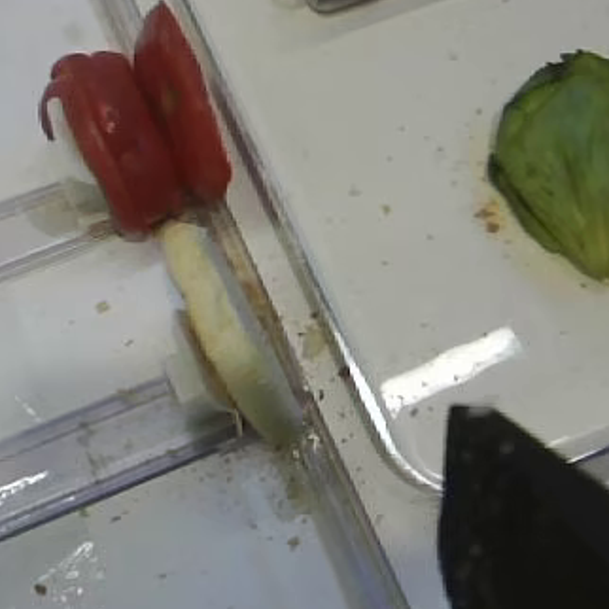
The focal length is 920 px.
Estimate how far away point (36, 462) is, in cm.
35.9
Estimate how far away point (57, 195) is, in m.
0.409
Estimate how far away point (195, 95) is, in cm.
34.9
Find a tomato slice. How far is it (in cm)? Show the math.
Location: (169, 76)
Opposite edges: (145, 21), (223, 196)
Size in pixels = sqrt((223 - 145)^2 + (196 - 21)^2) = 192 px
True size ≈ 7.8 cm
Depth = focal length * true size / size in pixels = 920 * 7.8 / 192 = 37.4 cm
